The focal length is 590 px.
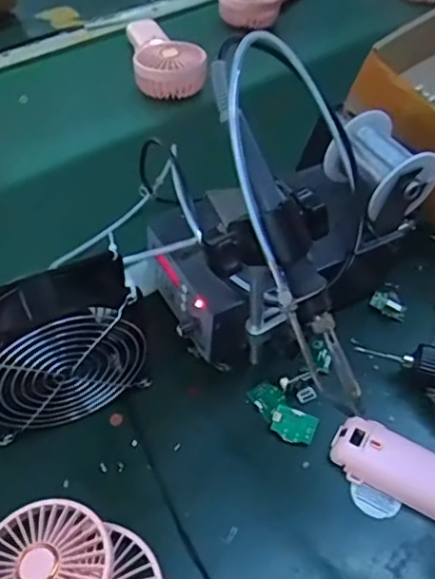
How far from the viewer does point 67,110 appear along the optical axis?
28.47 inches

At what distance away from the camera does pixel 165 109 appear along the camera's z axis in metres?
0.731

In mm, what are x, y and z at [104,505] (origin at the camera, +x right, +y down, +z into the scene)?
(-78, 150, 406)

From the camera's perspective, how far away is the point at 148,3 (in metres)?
0.886

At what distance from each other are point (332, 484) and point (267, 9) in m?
0.681

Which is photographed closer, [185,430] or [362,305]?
[185,430]

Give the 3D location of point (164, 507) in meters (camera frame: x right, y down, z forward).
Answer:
(-0.037, 0.149, 0.402)

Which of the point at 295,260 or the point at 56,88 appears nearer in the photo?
the point at 295,260

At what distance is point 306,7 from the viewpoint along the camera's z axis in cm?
98.7

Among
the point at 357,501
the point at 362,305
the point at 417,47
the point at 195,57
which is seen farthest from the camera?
the point at 195,57

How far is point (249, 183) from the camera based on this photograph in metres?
0.319

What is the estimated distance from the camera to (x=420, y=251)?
552mm

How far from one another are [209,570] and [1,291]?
0.727 ft

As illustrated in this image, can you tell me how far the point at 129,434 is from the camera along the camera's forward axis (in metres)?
0.438

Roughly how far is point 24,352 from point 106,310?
0.057 m

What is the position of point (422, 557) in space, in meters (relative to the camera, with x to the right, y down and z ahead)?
(0.132, 0.173, 0.384)

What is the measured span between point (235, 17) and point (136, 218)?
1.438 feet

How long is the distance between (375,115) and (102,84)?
0.398 metres

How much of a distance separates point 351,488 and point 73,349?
0.214m

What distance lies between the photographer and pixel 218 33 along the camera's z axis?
2.921 ft

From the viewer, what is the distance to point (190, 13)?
880 mm

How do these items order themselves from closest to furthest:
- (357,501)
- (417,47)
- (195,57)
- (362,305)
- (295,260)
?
(295,260), (357,501), (362,305), (417,47), (195,57)

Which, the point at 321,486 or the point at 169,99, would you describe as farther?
the point at 169,99
